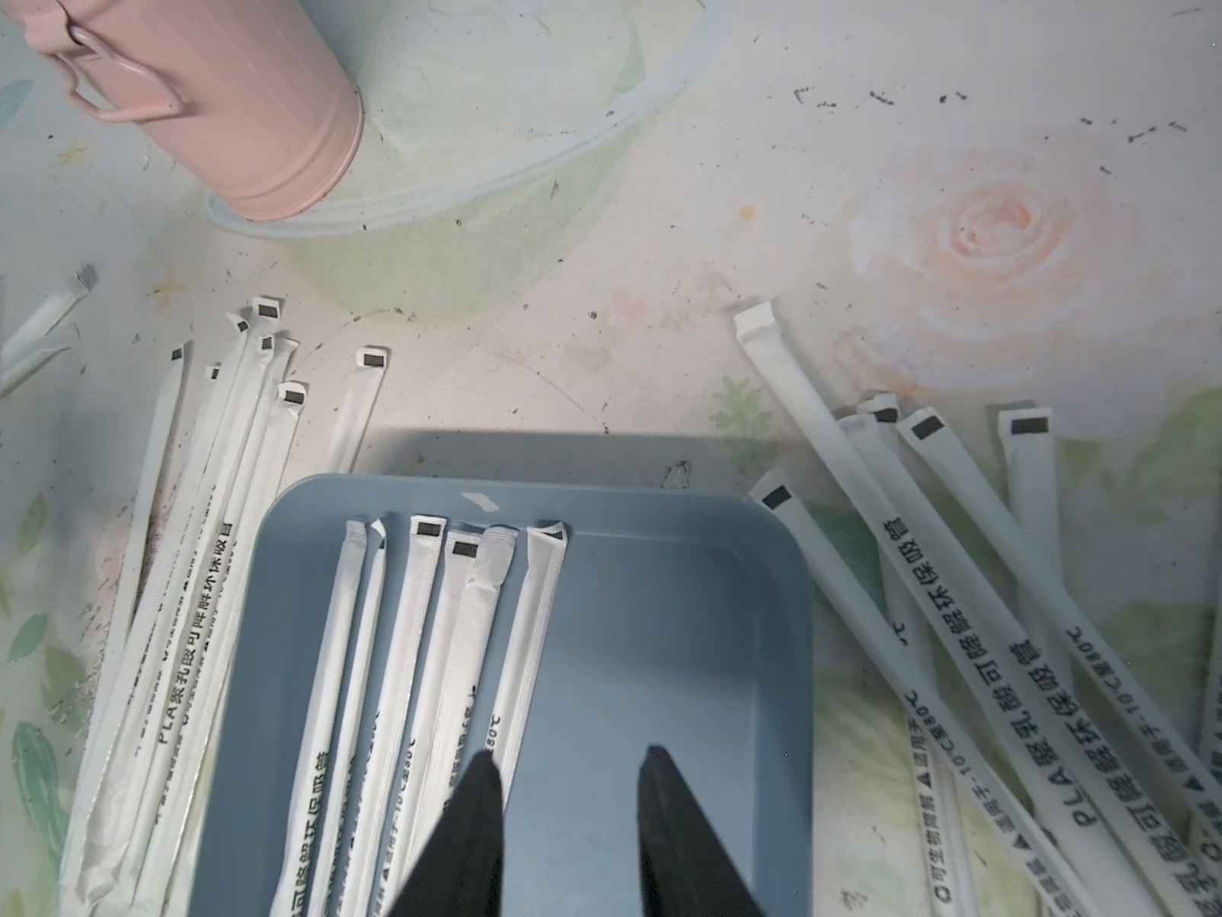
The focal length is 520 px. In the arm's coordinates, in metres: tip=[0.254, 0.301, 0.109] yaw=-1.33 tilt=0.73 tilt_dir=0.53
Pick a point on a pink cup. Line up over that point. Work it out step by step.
Pink cup: at (225, 74)
Where the gripper would land: (624, 690)
Offset right in the picture ≈ -0.148 m
Offset up in the picture ≈ 0.223 m
Picture right, in the arm's axes = (cos(yaw), sin(yaw)) = (cos(-1.33), sin(-1.33)) = (0.238, -0.971)
Picture up, in the arm's axes = (-sin(yaw), cos(yaw)) = (0.971, 0.238)
Move = offset right * picture right + offset up * picture up = -0.148 * (0.238, -0.971) + 0.223 * (0.971, 0.238) = (0.181, 0.197) m
New position = tip + move = (0.254, 0.301) + (0.181, 0.197) = (0.435, 0.498) m
Length of the move = sqrt(0.181^2 + 0.197^2) = 0.268 m
Lined up before moving (within 0.02 m)? 0.268 >= 0.02, so no
